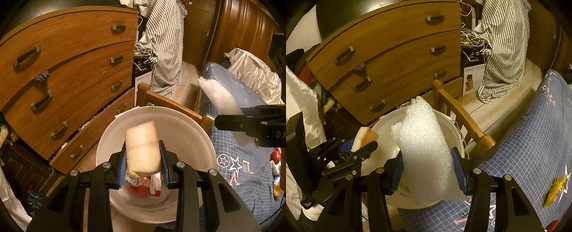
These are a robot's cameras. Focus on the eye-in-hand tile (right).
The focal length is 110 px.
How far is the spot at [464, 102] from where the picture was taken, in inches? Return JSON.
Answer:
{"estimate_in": 33.8}
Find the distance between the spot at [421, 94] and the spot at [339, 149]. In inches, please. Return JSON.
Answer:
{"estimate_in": 23.8}
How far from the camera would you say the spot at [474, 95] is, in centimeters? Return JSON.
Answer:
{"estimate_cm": 87.8}
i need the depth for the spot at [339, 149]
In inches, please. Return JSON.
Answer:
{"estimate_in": 5.5}
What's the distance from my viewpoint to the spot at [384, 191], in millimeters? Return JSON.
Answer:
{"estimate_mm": 61}
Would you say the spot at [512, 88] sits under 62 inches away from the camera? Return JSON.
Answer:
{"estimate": true}
